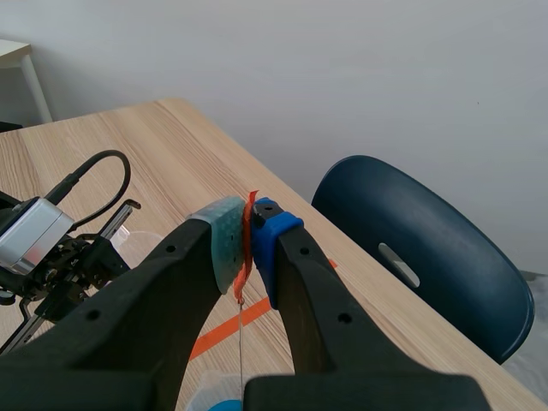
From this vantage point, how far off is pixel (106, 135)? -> 780 mm.
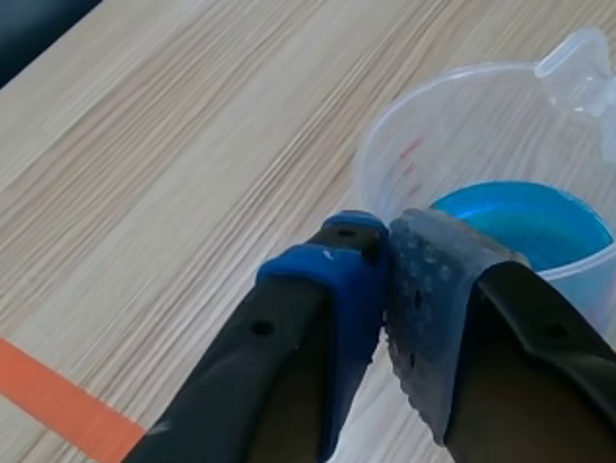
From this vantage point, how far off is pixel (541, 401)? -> 86 mm.
